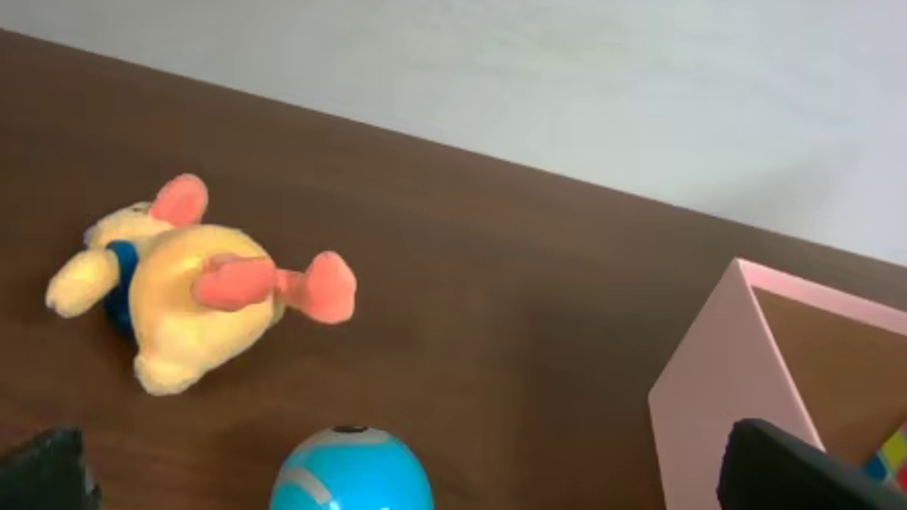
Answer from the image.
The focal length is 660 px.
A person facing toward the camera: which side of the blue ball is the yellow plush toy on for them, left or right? right
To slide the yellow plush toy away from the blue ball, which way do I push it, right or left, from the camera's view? left
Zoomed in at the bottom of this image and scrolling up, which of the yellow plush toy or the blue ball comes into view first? the blue ball
